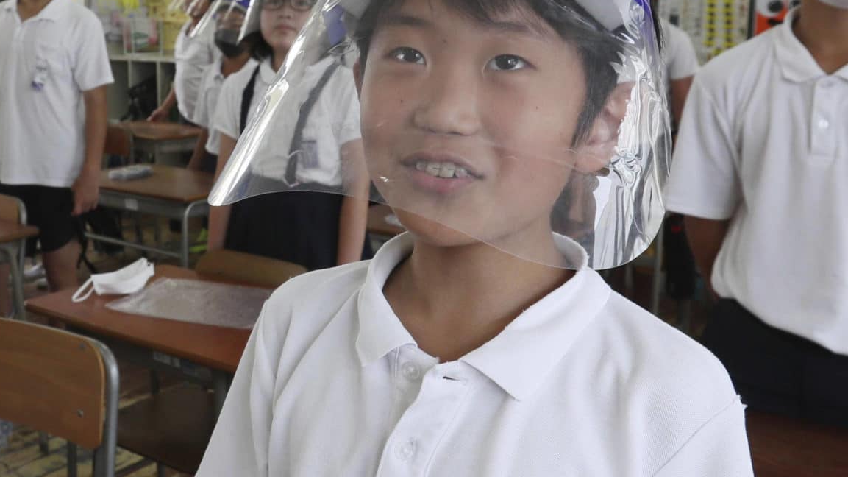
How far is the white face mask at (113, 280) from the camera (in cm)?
236.1
